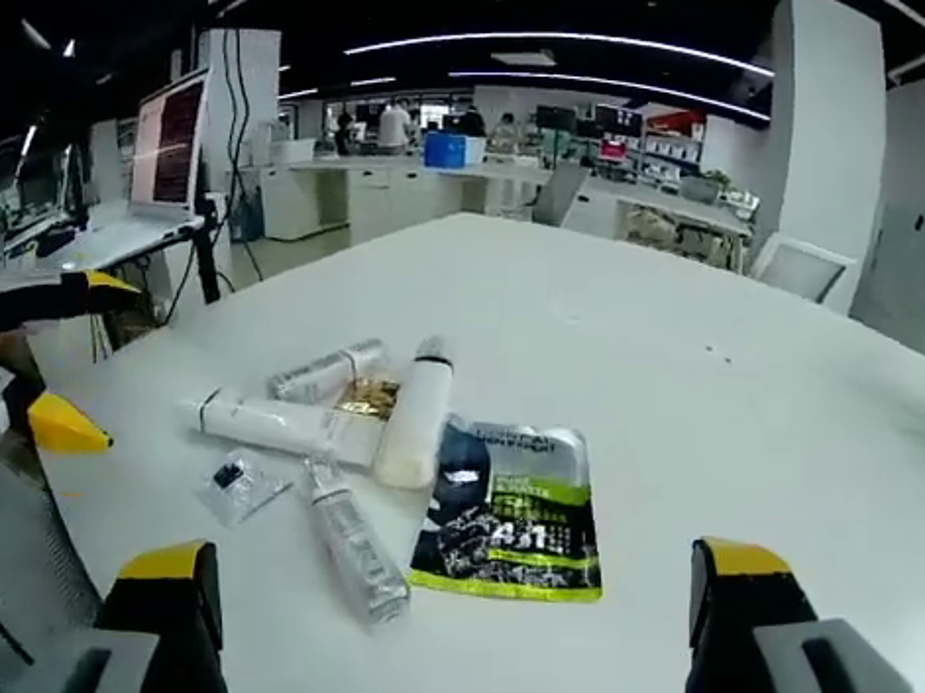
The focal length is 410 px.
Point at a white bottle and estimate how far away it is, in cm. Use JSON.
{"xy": [405, 462], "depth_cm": 27.0}
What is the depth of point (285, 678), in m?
0.155
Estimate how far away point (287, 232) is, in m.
3.349
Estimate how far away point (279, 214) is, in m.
3.287
